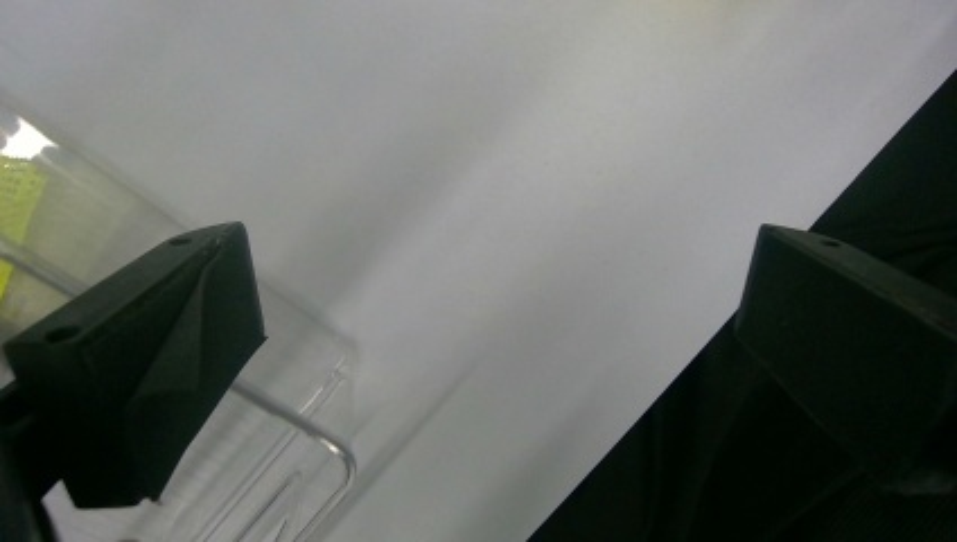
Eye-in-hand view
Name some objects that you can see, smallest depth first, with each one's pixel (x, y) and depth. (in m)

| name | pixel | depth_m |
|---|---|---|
| yellow mesh object | [21, 184] | 0.161 |
| clear plastic container | [269, 461] | 0.203 |

